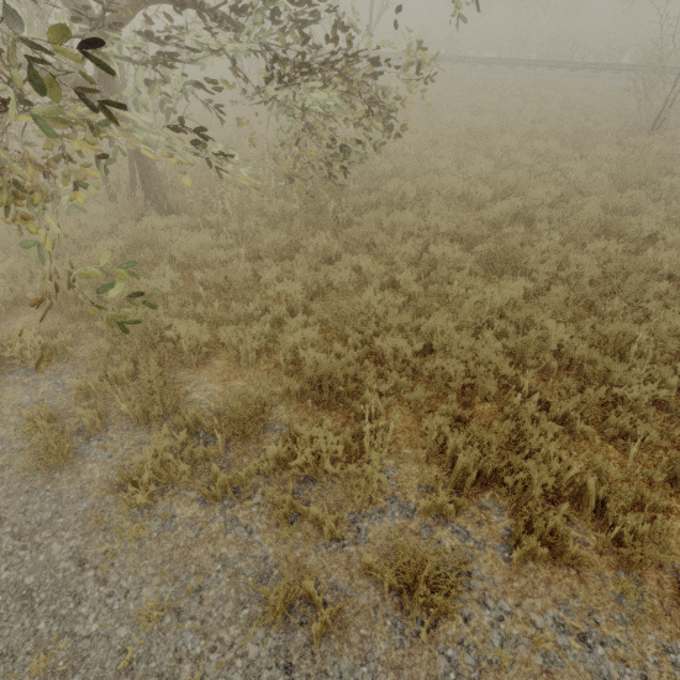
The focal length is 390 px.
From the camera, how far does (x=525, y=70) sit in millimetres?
20376

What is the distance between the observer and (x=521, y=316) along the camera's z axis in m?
5.44

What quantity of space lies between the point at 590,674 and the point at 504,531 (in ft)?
3.56

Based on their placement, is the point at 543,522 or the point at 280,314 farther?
the point at 280,314

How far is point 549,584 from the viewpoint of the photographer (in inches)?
128

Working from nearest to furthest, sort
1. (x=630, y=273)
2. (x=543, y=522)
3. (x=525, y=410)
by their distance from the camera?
1. (x=543, y=522)
2. (x=525, y=410)
3. (x=630, y=273)

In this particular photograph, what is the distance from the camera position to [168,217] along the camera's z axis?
27.6ft

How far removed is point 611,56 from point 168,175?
2829 cm

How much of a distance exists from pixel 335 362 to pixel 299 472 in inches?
51.8

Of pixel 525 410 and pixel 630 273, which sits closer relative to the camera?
pixel 525 410

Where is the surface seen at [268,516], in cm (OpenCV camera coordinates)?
(-68, 167, 369)

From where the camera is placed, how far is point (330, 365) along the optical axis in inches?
192

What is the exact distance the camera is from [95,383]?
4.71 m

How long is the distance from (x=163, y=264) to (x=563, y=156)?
10864mm

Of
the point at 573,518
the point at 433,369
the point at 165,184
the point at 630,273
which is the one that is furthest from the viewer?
the point at 165,184

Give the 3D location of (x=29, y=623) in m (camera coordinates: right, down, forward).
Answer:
(-2.44, 2.23, 3.05)

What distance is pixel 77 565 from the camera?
3369 mm

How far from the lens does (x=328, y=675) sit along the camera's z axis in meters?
2.80

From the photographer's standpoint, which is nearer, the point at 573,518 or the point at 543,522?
the point at 543,522

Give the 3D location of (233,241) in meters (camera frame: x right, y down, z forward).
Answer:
(-2.02, -1.87, 7.61)

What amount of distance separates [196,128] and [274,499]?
4001 millimetres

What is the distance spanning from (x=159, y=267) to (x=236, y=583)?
5.53 meters

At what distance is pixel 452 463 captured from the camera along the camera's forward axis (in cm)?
417
